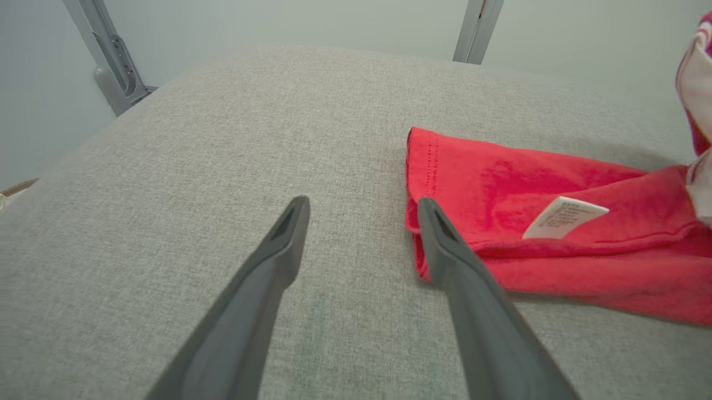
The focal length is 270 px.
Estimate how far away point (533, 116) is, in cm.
26.6
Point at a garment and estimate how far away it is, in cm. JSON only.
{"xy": [629, 263], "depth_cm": 13.8}
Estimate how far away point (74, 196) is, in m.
0.18
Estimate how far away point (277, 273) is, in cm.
7.5
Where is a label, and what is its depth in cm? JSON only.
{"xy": [567, 213], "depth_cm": 12.7}
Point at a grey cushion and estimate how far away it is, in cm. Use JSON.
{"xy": [280, 124], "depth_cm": 24.1}
